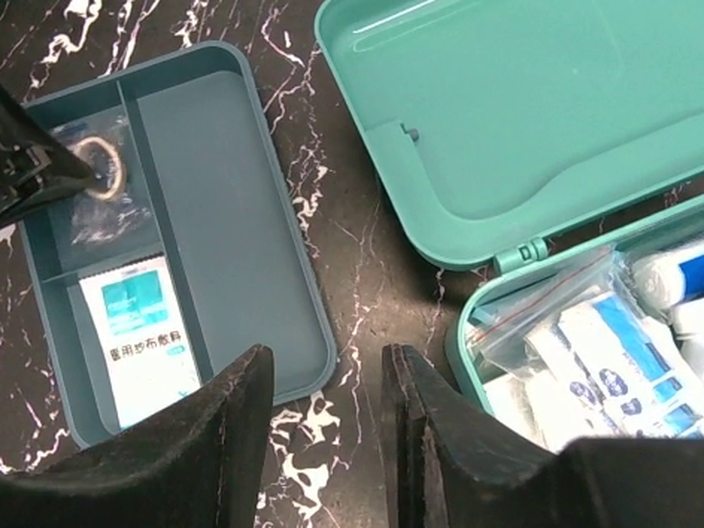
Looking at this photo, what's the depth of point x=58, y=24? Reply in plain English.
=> Measured from the camera, point x=58, y=24 is 0.391 m away.
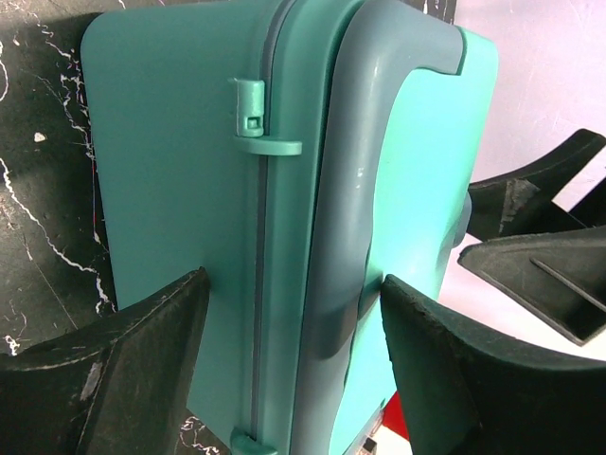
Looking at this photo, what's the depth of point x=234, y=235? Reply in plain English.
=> Measured from the camera, point x=234, y=235 is 0.125 m away.
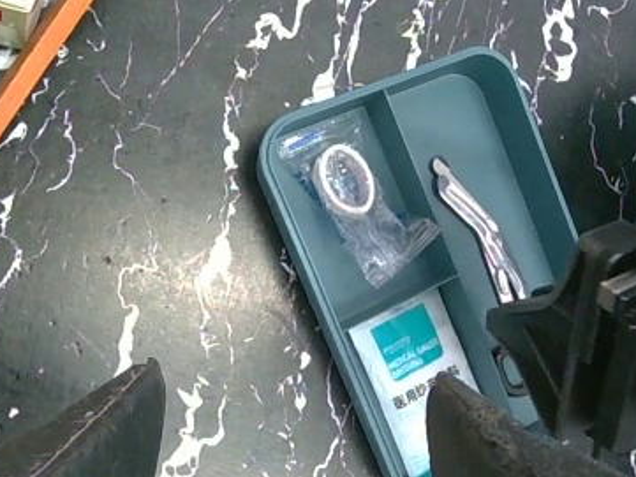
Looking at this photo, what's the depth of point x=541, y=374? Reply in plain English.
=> Measured from the camera, point x=541, y=374 is 0.302 m away.
